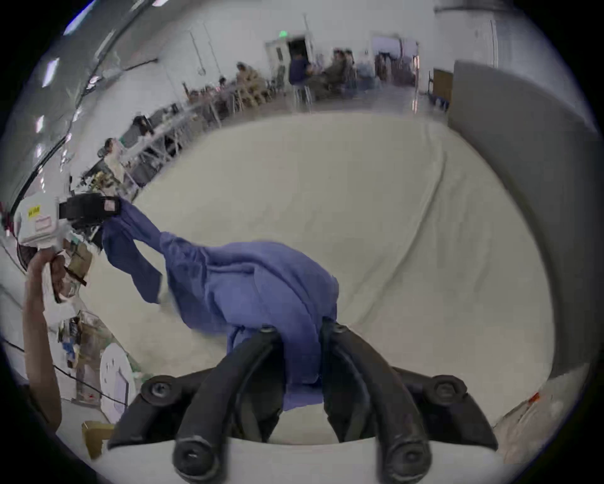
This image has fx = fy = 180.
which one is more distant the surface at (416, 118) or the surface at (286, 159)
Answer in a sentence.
Of the surface at (416, 118) and the surface at (286, 159), the more remote from the camera is the surface at (416, 118).
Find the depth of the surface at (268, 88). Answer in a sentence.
Seen from the camera, the surface at (268, 88) lies at a depth of 384.2 cm.
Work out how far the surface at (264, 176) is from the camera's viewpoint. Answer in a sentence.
The camera sees the surface at (264, 176) at a depth of 55.4 cm.
